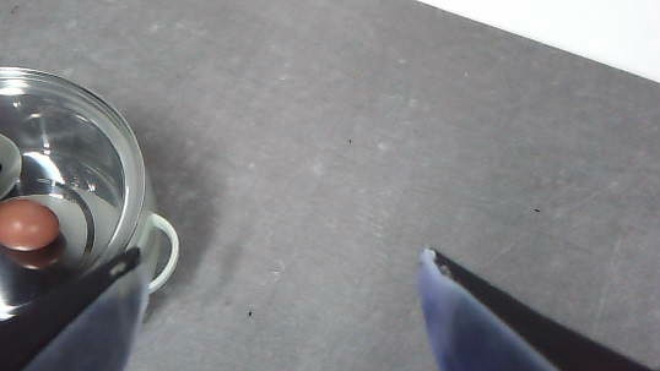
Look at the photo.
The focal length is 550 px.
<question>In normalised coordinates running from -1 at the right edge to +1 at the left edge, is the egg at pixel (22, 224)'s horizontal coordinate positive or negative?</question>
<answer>positive</answer>
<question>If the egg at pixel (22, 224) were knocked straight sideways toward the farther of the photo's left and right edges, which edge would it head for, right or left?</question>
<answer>right</answer>
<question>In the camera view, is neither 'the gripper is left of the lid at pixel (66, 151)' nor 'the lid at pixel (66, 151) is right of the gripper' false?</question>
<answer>no</answer>
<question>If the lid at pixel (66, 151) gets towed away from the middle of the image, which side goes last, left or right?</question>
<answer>right</answer>
